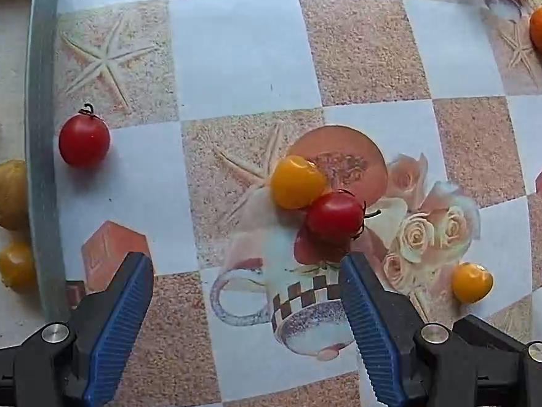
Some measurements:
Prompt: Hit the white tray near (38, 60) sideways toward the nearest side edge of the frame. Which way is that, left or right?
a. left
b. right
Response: a.

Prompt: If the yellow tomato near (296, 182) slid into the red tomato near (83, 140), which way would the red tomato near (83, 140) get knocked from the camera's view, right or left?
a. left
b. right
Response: a.

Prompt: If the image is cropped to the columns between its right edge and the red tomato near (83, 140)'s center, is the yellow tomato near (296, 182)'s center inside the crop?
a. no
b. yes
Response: b.

